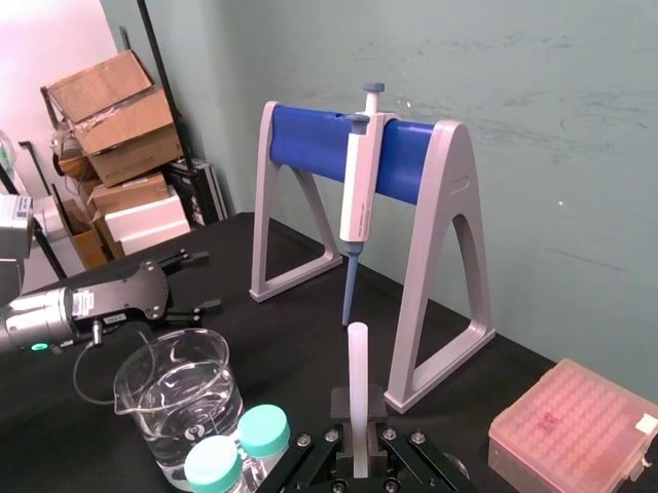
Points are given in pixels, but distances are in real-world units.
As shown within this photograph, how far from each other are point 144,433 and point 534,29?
69.2 centimetres

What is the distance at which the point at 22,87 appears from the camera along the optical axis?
2.06 metres

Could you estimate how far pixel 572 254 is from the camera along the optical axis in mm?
667

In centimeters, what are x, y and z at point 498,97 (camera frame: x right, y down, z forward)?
(27.0, -25.6, 65.9)

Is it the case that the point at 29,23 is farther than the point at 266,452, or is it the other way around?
the point at 29,23

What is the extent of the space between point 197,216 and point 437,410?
1.57m

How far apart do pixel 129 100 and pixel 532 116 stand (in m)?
1.57

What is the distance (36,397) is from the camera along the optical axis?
486mm

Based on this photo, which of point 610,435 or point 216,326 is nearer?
point 610,435

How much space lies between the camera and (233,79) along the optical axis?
133.1cm

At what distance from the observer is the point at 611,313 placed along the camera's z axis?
0.66 m

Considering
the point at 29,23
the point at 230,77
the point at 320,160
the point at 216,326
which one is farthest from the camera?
the point at 29,23

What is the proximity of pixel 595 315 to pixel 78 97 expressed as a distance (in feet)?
5.91

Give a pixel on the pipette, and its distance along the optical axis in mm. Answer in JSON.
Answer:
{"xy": [359, 184], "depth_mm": 373}

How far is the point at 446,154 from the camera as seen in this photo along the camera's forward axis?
1.048 feet

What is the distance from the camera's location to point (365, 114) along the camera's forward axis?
0.35 meters

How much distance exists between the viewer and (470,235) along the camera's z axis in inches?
15.17

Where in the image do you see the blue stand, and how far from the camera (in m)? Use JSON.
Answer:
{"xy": [308, 144], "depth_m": 0.469}

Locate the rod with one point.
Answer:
[357, 376]

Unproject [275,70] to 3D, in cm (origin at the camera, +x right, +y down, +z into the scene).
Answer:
(-16.2, -51.0, 112.4)
